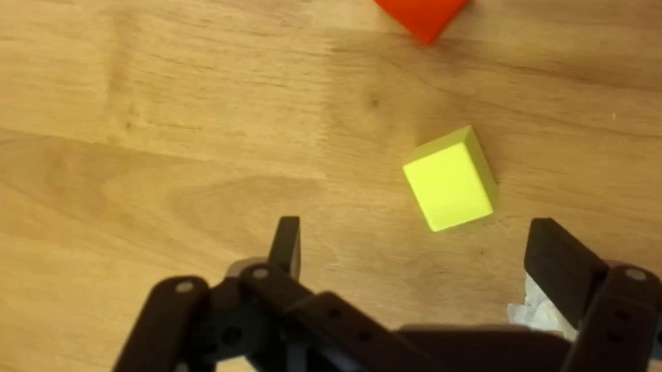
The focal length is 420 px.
From the lens, the table at (101, 112) is about 245 millimetres away.
Looking through the camera, point (290, 353) is about 96 millimetres away.
The distance between the lens and point (523, 304) is 219 millimetres.
Straight-line distance, point (591, 35) to the table at (101, 112): 252 millimetres.
Taking point (272, 232) as the reference, point (53, 363) is farther away by 79 millimetres.
The distance of point (290, 353) from point (53, 363) is about 316 millimetres.
